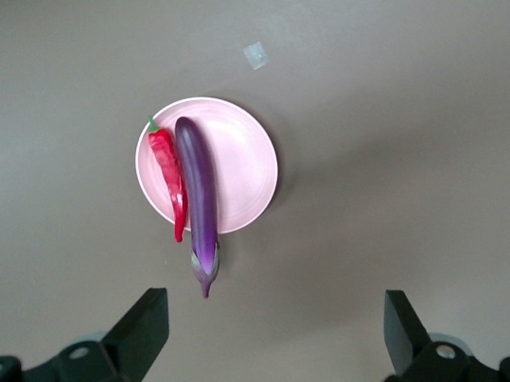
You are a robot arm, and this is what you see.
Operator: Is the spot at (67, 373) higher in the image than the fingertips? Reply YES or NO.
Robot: NO
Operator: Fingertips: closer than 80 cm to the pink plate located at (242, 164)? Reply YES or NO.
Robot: YES
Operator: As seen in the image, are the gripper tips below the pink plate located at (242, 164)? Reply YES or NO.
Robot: YES
